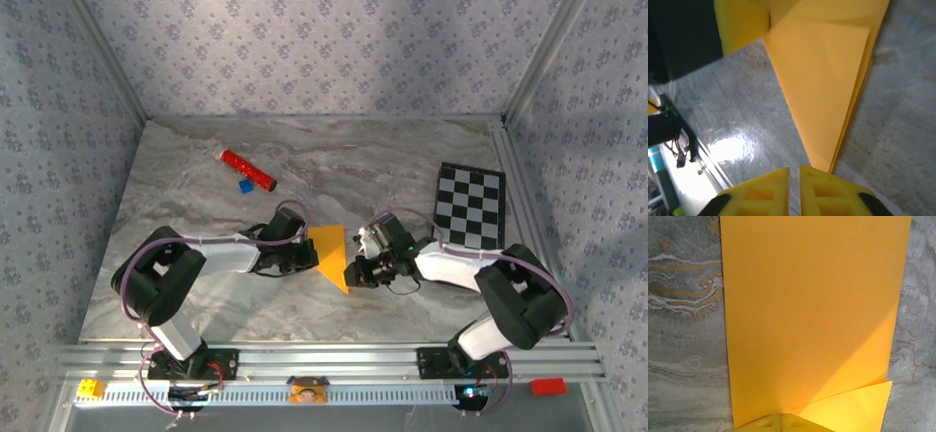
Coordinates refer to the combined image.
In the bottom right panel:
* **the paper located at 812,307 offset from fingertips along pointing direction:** 20 millimeters
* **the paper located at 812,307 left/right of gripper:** right
